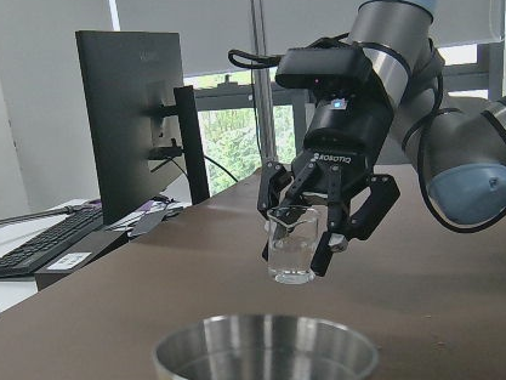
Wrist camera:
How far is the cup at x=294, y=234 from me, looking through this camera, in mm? 505 mm
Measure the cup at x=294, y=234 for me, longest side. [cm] 7.2 cm
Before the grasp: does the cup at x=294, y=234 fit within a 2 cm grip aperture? no
